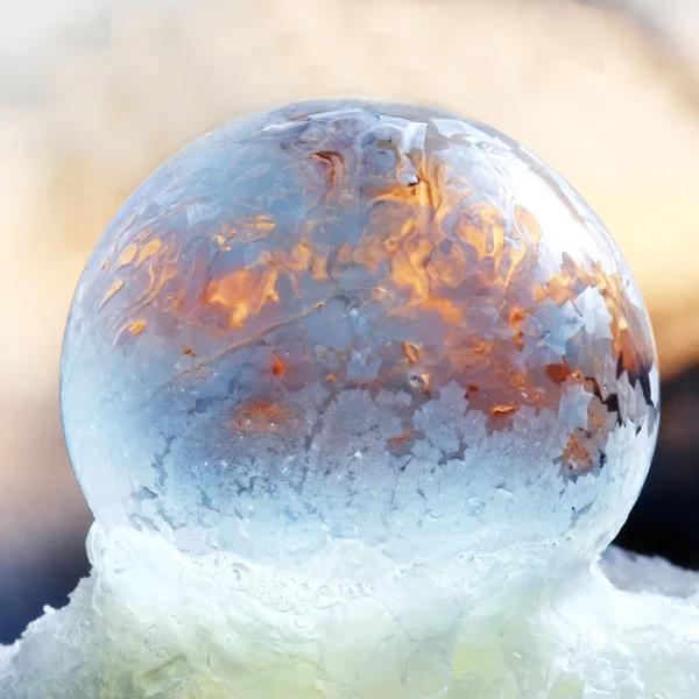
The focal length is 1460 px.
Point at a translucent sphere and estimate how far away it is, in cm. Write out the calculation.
Pixel: (360, 347)
Edges: (66, 333), (654, 357)
Size in pixels = √((654 − 66)² + (357 − 333)²) = 588 px
Physical size ≈ 5.9 cm
Depth = focal length × physical size ÷ size in pixels = 1460 × 5.9 ÷ 588 = 14.6 cm
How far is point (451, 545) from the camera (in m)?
0.144
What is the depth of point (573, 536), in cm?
15.3
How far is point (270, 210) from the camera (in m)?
0.148
